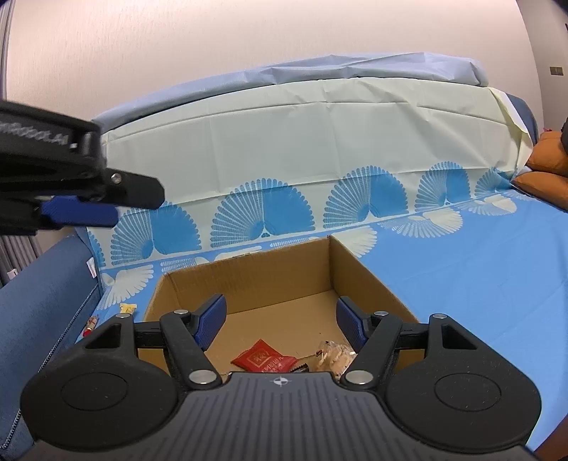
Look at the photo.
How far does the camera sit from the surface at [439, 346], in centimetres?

approx. 6.3 centimetres

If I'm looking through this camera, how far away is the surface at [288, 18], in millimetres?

approx. 664 millimetres

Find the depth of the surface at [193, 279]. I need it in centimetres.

approx. 40.0 centimetres

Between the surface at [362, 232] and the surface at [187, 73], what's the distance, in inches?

approx. 28.2 inches

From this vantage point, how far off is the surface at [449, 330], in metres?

approx. 0.075 metres

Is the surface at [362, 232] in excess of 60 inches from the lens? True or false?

false

